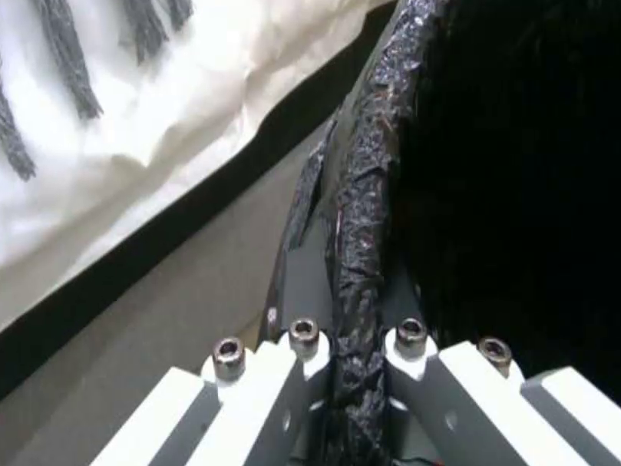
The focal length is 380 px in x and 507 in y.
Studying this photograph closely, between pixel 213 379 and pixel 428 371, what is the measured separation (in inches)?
1.90

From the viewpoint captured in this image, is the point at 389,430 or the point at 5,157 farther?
the point at 5,157

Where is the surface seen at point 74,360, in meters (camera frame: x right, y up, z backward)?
(-0.257, -0.104, -0.401)

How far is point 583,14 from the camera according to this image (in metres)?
0.159

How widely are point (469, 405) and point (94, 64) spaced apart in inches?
11.44

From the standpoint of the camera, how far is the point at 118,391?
46.6 centimetres

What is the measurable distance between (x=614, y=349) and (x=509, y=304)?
2.08 inches

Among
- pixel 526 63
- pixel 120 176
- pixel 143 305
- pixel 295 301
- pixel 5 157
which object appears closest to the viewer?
pixel 295 301

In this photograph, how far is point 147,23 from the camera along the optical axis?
0.286 m

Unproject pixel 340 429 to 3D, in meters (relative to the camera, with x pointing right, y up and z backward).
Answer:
(0.007, -0.034, -0.087)

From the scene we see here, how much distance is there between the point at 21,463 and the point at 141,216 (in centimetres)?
26.2

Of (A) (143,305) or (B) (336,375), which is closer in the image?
(B) (336,375)

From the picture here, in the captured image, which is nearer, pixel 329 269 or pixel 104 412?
pixel 329 269

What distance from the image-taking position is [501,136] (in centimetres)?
18.7

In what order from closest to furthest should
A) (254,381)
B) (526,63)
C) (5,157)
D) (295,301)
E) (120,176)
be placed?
(254,381) < (295,301) < (526,63) < (5,157) < (120,176)

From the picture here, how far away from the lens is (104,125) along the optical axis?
274 mm

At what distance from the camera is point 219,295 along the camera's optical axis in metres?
0.543

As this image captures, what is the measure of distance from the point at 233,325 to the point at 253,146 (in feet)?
0.711

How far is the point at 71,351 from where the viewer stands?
39.3cm

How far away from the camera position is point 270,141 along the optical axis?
525 millimetres

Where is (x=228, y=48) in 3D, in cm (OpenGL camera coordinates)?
(-7.5, 12.5, -34.1)

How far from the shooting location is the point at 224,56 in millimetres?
339
